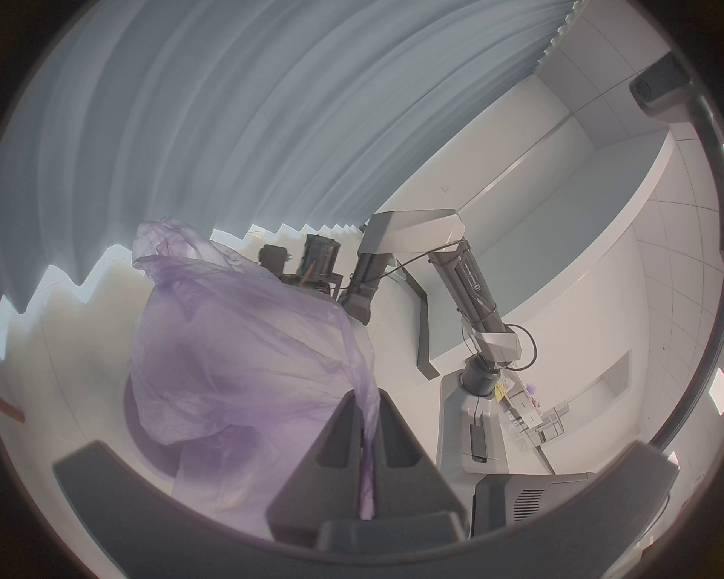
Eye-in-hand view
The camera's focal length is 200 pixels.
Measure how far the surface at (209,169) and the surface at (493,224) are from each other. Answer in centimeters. about 206.1 centimetres
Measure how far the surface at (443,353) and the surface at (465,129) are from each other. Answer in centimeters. about 188.5 centimetres
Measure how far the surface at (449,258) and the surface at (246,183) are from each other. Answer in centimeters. about 62.9 centimetres
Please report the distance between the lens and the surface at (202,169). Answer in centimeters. about 36.1 centimetres
